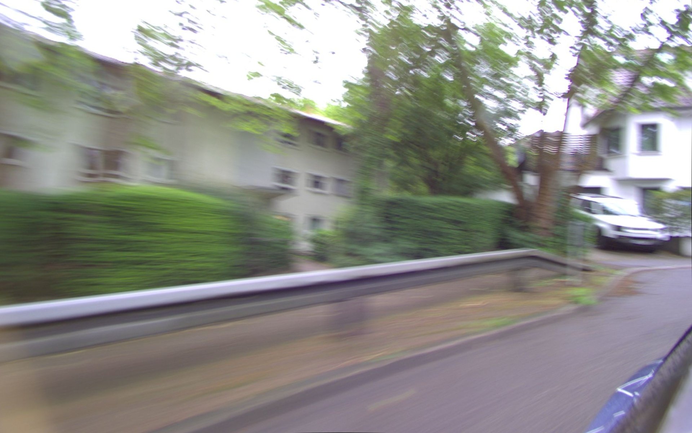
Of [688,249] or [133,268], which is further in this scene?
[688,249]

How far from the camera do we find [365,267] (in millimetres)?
7729

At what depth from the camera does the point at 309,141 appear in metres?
22.1

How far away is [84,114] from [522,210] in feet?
54.0

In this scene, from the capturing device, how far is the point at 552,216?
10.4m

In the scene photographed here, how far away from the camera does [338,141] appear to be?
78.0 feet

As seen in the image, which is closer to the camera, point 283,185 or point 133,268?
point 133,268

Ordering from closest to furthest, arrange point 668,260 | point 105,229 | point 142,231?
point 105,229
point 142,231
point 668,260

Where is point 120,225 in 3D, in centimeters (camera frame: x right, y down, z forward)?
(-251, 14, 407)

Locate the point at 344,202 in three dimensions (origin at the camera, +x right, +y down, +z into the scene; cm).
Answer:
(8, -25, 945)

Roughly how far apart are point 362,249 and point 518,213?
259 inches

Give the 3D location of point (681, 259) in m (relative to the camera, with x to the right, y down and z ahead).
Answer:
(10.96, 1.46, 11.51)

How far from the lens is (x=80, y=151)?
14.2m

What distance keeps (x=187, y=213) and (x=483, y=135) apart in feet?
35.5

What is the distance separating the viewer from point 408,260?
25.9 ft

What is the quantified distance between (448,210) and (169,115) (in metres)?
6.56

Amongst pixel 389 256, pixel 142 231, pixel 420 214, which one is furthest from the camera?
pixel 420 214

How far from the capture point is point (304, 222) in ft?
71.8

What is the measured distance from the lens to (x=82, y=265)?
3.83 meters

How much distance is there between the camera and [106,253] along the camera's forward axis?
3933 mm

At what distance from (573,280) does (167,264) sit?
733 cm

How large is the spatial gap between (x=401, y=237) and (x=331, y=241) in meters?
2.48

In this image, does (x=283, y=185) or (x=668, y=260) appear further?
(x=283, y=185)
